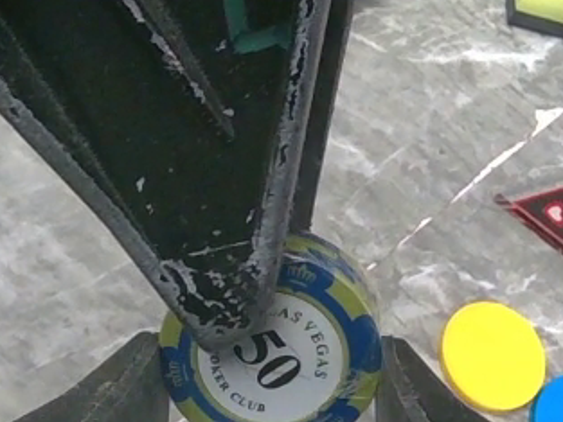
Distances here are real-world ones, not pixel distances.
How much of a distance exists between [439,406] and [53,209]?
26.1 centimetres

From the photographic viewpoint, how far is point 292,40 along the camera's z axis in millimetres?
110

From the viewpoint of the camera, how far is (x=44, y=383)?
30.0 cm

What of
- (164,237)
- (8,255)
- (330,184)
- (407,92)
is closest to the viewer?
(164,237)

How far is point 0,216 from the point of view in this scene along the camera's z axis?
32.8 centimetres

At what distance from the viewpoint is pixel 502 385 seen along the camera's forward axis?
0.337m

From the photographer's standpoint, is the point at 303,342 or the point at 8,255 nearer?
the point at 303,342

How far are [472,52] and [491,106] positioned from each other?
0.035 m

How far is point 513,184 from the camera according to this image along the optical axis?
0.396 m

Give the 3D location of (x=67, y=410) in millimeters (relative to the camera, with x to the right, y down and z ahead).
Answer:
(-29, 27, 104)

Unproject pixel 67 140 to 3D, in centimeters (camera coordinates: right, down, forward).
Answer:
(-3.1, -1.0, 11.6)

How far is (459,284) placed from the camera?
0.362 meters

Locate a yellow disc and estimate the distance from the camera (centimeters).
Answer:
[491,354], 34.3 centimeters

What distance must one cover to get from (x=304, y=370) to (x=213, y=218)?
35mm

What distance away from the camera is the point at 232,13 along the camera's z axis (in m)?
0.110

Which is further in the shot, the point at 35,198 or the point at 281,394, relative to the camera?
the point at 35,198

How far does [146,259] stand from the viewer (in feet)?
0.406

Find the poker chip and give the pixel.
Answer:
[270, 369]
